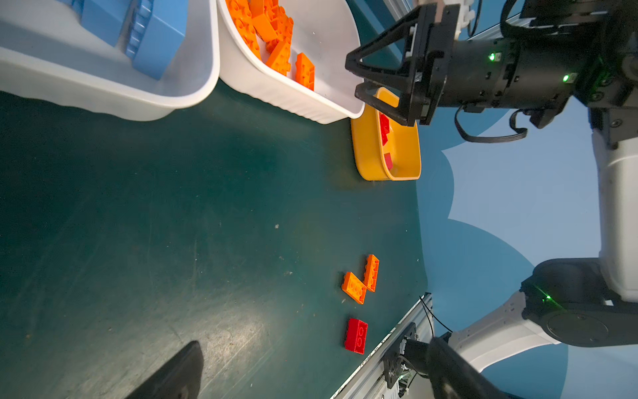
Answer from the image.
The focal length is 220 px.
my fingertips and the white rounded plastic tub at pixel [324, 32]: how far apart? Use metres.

~0.416 metres

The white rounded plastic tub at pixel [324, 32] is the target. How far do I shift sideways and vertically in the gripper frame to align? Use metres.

0.015 metres right and 0.168 metres up

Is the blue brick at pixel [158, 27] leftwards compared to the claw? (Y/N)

Y

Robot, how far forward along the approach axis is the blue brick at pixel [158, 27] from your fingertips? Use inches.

~4.7 inches

